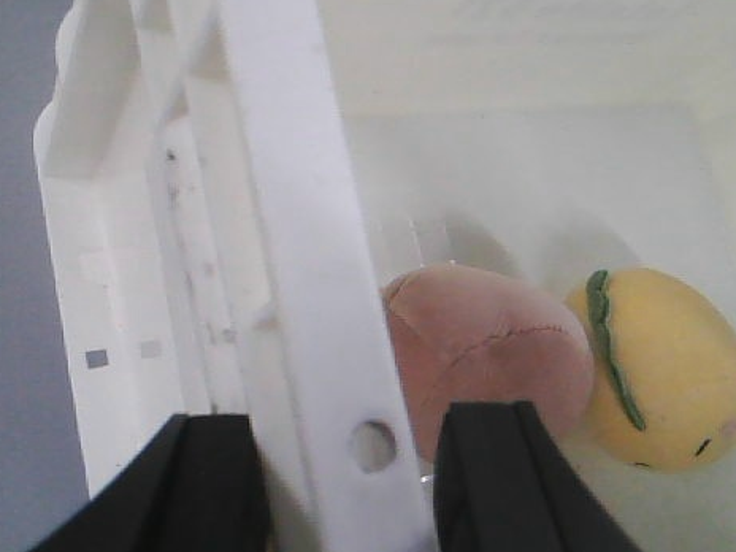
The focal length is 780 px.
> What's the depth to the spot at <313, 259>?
Around 93 millimetres.
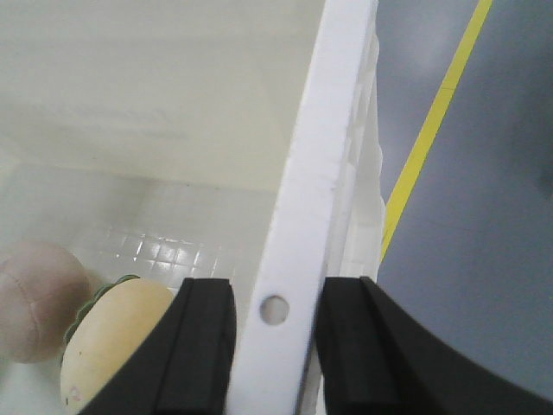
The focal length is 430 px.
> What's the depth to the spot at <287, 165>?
Around 119 millimetres.
